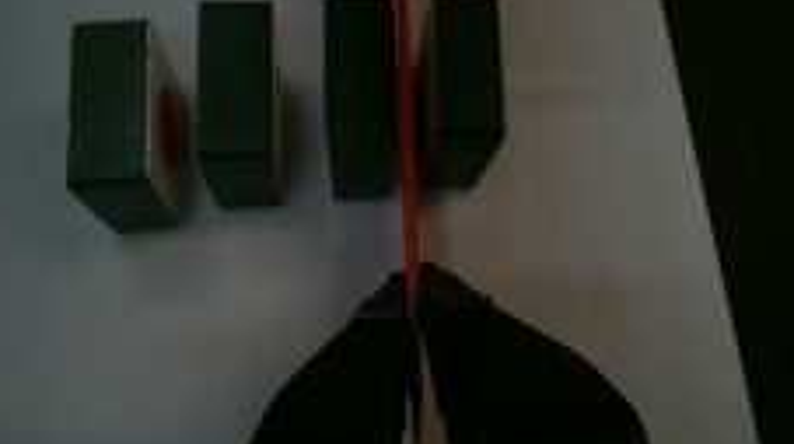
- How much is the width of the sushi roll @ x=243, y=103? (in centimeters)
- ~2.0 centimeters
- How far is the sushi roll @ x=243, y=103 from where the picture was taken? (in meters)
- ~0.137 meters
